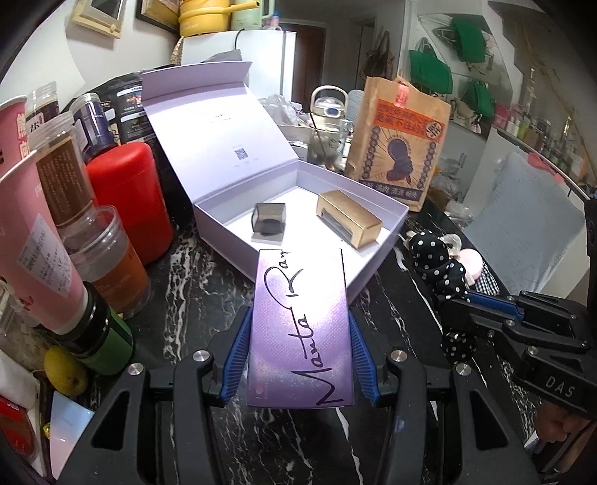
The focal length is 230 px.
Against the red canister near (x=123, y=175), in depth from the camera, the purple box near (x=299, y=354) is closer.
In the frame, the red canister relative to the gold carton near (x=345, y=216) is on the left.
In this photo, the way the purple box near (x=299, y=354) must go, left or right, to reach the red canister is left.
